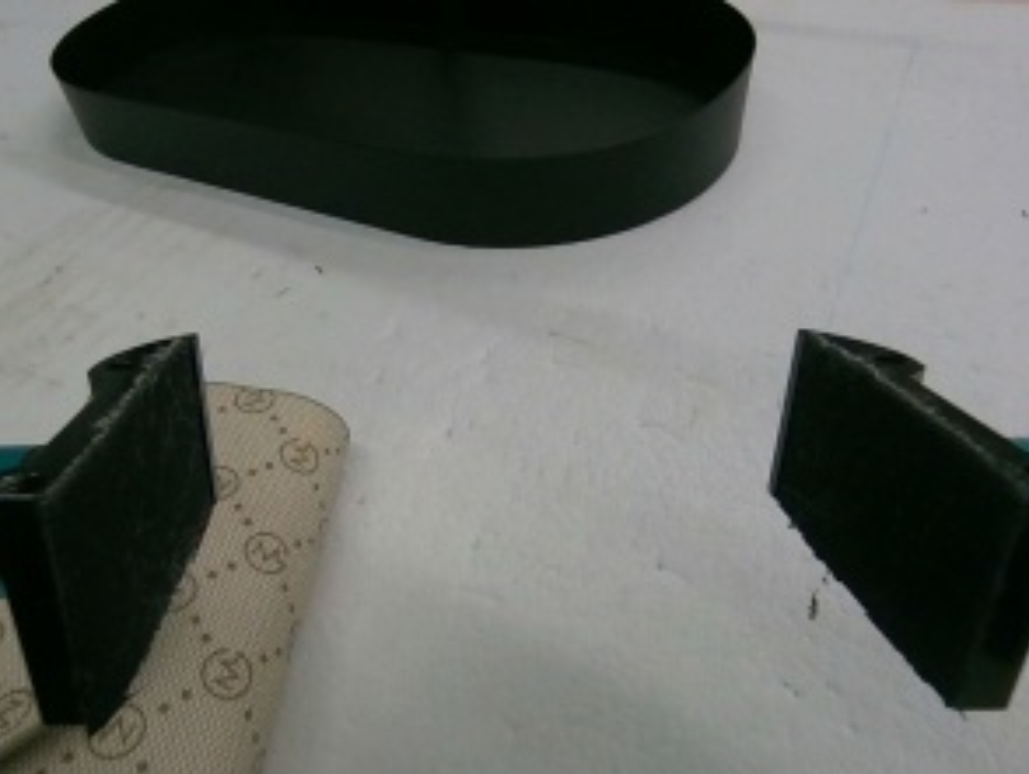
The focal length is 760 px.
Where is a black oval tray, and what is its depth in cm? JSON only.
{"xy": [519, 120], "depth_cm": 29.2}
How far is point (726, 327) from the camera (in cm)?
19.9
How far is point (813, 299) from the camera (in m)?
0.20
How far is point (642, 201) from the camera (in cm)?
22.8
